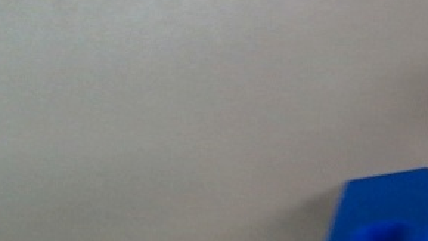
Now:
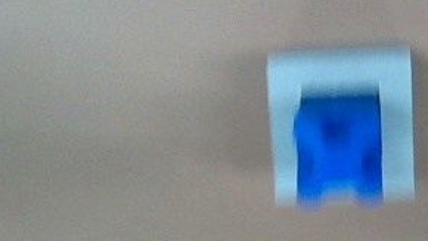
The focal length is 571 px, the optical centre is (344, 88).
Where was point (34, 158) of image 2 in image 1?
[301, 159]
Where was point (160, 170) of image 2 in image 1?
out of view
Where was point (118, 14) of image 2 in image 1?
out of view
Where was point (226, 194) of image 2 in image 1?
out of view
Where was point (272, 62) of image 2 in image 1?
out of view
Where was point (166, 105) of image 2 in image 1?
out of view
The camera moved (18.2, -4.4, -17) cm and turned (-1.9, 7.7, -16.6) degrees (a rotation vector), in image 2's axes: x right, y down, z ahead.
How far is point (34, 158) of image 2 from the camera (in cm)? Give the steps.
Same point in image 1: (301, 159)
Lens distortion: small
With the camera's turn undone = (301, 159) rotated by (1.9, -7.7, 16.6) degrees = (208, 115)
Shift in x = 208 - 34 = 174 px
Pixels from centre = 208 - 344 = -136 px
Depth = (focal length * move right - pixels from centre * move ahead) / shift = (571 * 18.2 - (-136) * (-17)) / 174 = (10392.2 - 2312) / 174 = 8080.2 / 174 = 46.4 cm
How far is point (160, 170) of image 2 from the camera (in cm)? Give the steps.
Same point in image 1: out of view, so can't triangulate
Depth ≈ 45.7 cm
